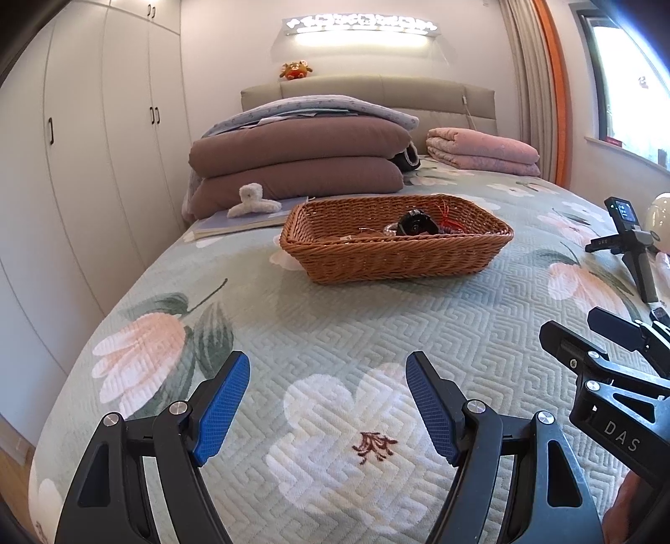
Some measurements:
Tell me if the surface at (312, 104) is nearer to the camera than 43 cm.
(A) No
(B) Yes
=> A
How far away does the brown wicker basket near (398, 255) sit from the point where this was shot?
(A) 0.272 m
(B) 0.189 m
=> A
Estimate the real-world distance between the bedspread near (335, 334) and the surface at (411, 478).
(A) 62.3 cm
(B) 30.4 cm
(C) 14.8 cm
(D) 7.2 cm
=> C
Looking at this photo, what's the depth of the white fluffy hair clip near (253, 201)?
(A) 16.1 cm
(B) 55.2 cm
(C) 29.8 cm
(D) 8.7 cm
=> B
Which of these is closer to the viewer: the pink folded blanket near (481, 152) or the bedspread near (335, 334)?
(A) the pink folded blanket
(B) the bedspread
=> B
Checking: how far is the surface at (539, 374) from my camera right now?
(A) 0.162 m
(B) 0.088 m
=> A
